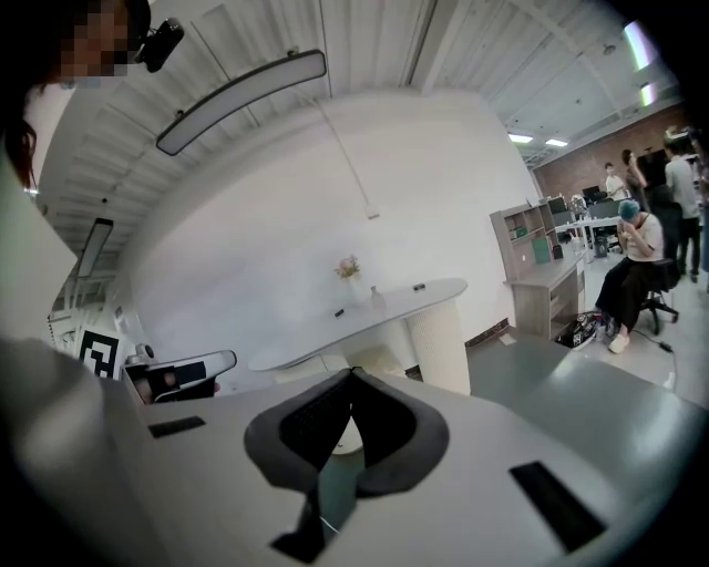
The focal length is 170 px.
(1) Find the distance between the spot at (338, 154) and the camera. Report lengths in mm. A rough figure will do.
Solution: Estimated at 1091 millimeters.
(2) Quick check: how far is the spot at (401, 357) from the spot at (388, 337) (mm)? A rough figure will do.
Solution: About 206 millimeters, straight-line.
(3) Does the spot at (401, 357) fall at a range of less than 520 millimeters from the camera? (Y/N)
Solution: N
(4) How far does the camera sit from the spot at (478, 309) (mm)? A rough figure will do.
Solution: That's 1198 millimeters.
